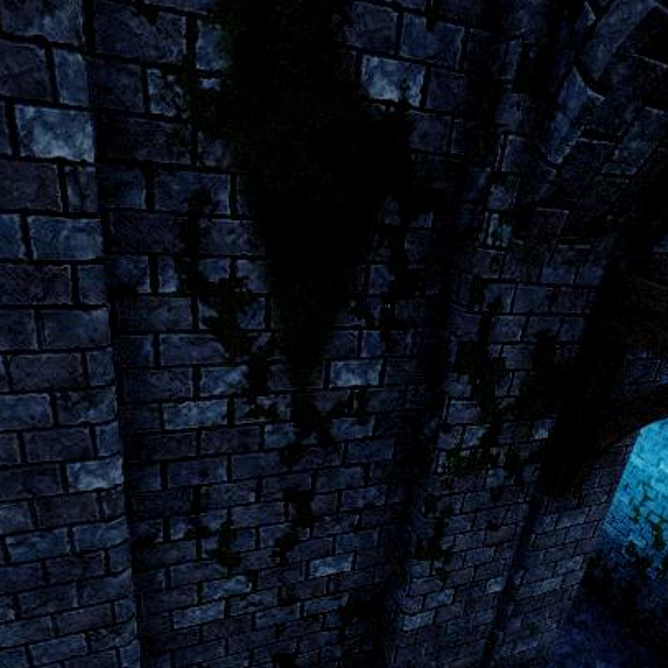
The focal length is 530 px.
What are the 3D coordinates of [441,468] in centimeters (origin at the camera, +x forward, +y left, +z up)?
(339, -72, -91)

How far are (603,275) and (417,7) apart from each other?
76.3 inches

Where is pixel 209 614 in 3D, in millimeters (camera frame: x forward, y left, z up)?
(3431, 866, -1961)

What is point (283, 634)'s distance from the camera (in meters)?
3.76

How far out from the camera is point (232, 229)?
2.72 meters

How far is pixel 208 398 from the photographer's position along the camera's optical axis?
2.94 meters

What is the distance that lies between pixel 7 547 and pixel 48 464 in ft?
1.63

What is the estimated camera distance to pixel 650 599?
8.77 metres

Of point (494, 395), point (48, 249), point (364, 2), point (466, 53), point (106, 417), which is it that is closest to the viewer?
point (48, 249)

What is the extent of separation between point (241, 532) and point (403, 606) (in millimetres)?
1473

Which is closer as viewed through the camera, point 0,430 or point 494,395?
point 0,430

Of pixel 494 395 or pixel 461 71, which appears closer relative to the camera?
pixel 461 71

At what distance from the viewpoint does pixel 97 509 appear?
2588 mm

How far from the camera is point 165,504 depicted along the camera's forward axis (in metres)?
3.04

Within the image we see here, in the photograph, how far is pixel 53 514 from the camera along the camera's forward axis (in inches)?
98.8

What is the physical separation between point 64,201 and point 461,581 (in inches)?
143

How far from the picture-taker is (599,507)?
13.9 ft

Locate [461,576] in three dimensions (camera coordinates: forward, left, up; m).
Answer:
(3.86, -1.00, -1.91)

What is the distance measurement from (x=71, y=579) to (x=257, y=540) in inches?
44.9

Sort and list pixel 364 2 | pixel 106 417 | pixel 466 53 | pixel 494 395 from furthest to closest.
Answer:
pixel 494 395 → pixel 466 53 → pixel 364 2 → pixel 106 417

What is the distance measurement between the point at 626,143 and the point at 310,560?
10.4 ft

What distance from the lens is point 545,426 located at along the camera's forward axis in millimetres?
3630

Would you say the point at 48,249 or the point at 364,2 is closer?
the point at 48,249
